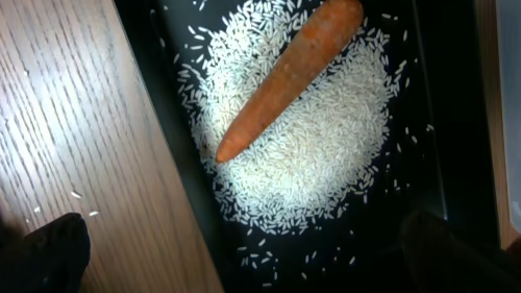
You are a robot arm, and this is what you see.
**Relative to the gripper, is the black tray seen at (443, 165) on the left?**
No

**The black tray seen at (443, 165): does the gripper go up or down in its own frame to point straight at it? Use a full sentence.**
For pointing at the black tray seen at (443, 165), the required vertical shift in the gripper frame is down.

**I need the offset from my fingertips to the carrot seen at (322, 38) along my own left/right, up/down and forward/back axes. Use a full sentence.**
Seen from the gripper's frame, the fingertips reach the carrot by moving 46 mm to the right, 24 mm up and 121 mm forward.

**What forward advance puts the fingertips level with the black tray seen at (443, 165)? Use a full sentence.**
Moving straight along its axis, the tool tip reaches the level of the black tray seen at (443, 165) after 138 mm.

